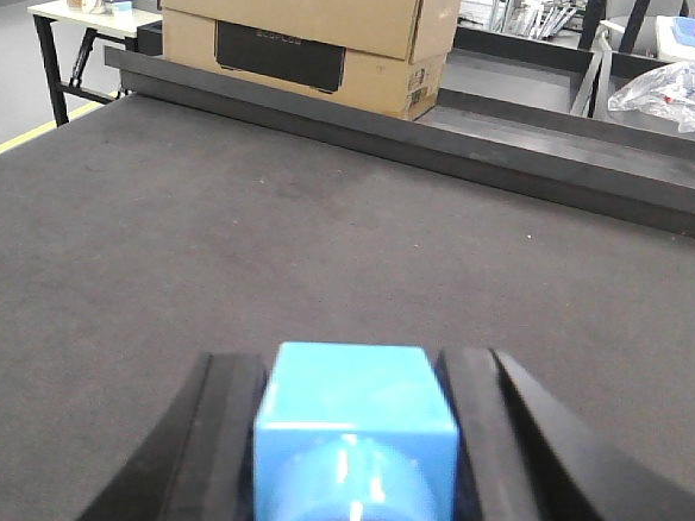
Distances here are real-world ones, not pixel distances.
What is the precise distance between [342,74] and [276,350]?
556 mm

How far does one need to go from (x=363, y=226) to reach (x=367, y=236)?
0.079ft

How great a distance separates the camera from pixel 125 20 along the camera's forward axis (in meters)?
1.66

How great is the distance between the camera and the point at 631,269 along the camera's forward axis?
2.670 feet

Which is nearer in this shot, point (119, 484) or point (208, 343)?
point (119, 484)

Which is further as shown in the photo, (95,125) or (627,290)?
(95,125)

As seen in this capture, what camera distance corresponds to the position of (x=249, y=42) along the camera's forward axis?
103.3 centimetres

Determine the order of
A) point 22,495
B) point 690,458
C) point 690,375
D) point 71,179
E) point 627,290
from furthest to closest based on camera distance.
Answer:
point 71,179 > point 627,290 > point 690,375 > point 690,458 > point 22,495

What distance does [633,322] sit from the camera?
2.375ft

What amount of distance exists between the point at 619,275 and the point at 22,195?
2.727 feet

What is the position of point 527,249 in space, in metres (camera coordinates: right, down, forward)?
(0.252, -0.016, 0.832)

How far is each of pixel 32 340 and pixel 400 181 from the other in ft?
1.89

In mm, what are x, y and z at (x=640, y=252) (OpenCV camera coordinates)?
(417, -11, 848)

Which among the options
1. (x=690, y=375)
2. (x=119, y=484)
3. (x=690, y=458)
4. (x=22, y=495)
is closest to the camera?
(x=119, y=484)

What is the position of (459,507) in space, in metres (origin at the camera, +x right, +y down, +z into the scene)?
(0.016, 0.035, 0.087)

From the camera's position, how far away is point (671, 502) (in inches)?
2.82

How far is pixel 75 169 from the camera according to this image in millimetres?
908

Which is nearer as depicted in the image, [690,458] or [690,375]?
[690,458]

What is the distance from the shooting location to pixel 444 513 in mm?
88

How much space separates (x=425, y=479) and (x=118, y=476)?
4.2 centimetres

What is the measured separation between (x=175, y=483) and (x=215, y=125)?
1053 mm

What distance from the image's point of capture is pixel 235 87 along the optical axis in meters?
1.05

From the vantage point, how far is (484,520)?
76mm
